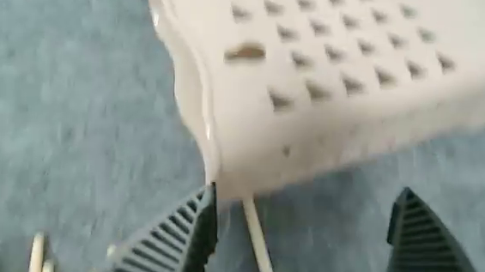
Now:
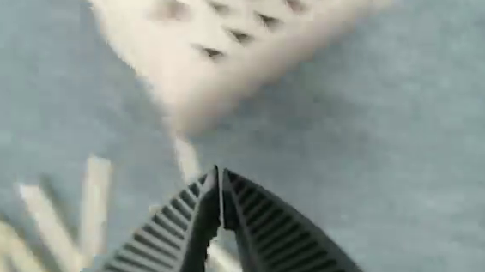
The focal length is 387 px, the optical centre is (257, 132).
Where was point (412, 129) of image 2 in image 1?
out of view
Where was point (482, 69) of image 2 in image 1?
out of view
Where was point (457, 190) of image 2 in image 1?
out of view
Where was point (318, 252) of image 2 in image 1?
on the gripper
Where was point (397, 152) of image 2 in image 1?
out of view
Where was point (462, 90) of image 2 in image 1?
out of view
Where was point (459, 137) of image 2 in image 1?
out of view
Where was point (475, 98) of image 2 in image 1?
out of view
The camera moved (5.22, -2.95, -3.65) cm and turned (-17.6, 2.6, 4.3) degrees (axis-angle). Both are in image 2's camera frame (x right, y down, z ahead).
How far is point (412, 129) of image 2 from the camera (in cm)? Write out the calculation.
In image 1: out of view, so can't triangulate
Depth by eye ≈ 22.9 cm
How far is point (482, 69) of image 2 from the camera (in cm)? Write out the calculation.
In image 1: out of view, so can't triangulate
Depth by eye ≈ 23.5 cm
